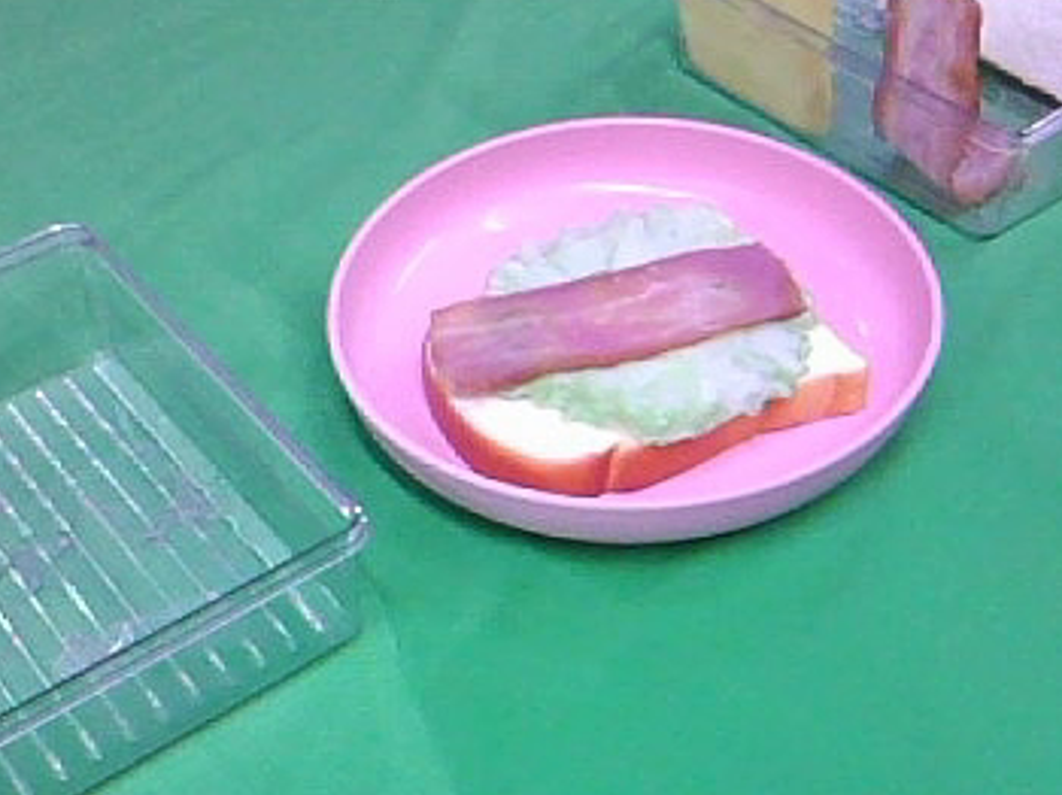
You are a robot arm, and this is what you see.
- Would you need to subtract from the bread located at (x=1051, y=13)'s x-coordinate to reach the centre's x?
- yes
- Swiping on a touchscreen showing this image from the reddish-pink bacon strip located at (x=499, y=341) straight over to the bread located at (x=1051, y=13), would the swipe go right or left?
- right
